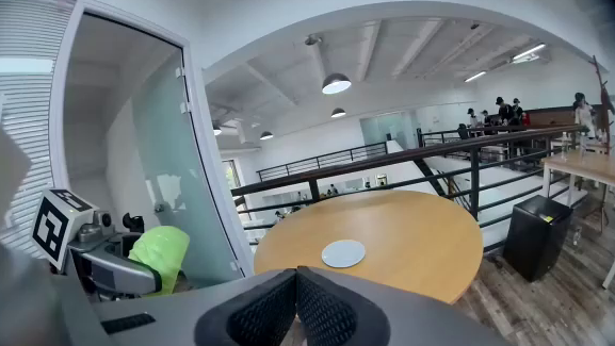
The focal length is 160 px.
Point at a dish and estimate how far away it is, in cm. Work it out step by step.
Location: (342, 252)
Edge pixels: (321, 253), (365, 253)
Span in the image = 365 - 321 = 44 px
Physical span: about 15.3 cm
Distance = focal length * physical span / span in the image = 160 * 15.3 / 44 = 55.6 cm
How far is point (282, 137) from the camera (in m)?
6.494
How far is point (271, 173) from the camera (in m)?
6.849
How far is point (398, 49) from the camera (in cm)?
332.9
